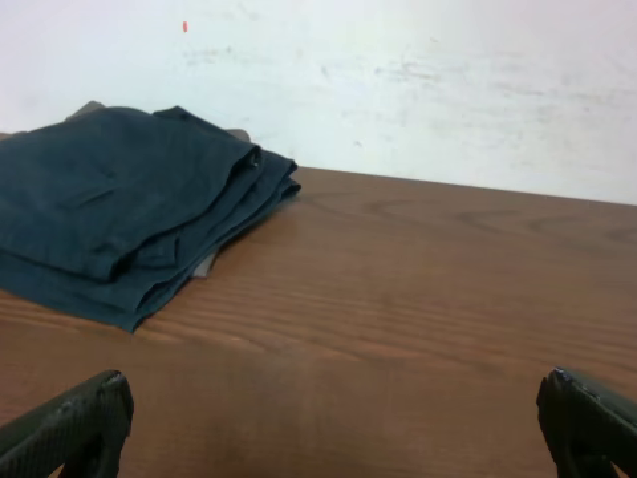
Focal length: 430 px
The navy garment at pixel (29,214), left of the hand or right of it?
left

How much farther forward along the gripper's axis is the navy garment at pixel (29,214) than the fingertips? [centimetres] Just the number.
25.6

